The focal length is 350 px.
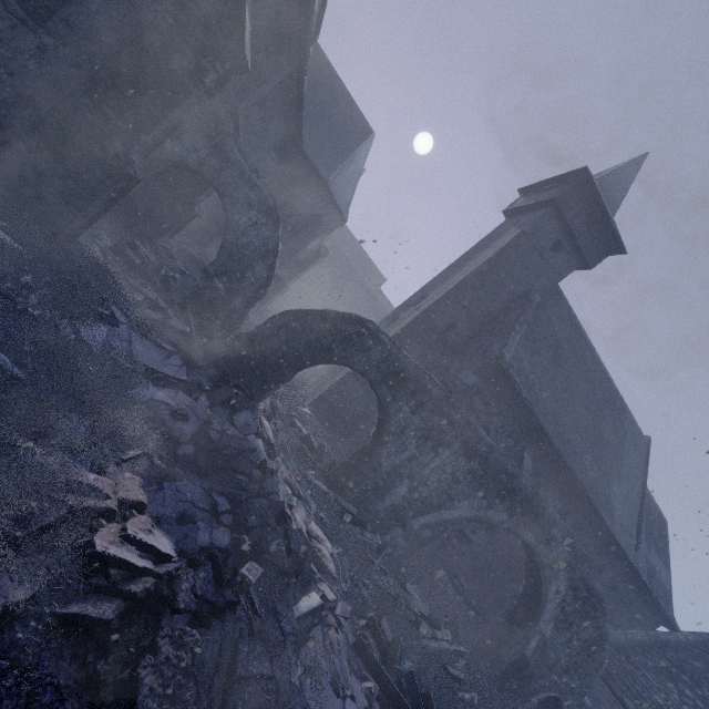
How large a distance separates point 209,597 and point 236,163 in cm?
915

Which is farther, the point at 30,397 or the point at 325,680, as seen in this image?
the point at 325,680

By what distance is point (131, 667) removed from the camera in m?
2.46

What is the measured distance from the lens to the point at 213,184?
9.04 meters

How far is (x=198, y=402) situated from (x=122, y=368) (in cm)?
139

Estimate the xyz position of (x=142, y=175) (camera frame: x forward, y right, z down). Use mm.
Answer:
(6504, -3892, -3282)

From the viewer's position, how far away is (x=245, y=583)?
4121 mm

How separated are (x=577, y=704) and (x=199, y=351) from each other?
16.2 m

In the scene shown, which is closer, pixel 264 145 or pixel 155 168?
pixel 155 168

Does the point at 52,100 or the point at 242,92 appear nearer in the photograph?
the point at 52,100

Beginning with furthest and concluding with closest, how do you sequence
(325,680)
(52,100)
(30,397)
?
(52,100), (325,680), (30,397)

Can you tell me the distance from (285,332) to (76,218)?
4.39m

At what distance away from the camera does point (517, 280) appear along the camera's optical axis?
15.8m

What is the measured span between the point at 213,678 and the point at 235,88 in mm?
11556

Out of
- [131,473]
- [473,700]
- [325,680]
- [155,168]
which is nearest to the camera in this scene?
[131,473]

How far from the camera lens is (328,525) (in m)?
8.41

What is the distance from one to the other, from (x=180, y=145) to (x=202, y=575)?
30.9 feet

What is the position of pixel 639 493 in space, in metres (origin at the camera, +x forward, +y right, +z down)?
(19.08, 15.35, 7.48)

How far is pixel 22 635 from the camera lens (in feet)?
7.84

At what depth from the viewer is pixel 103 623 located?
2.51 meters

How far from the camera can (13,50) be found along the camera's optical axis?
185 inches

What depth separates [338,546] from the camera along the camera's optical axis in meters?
8.03

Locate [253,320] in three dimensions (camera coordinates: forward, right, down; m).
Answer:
(17.69, -5.06, -1.69)
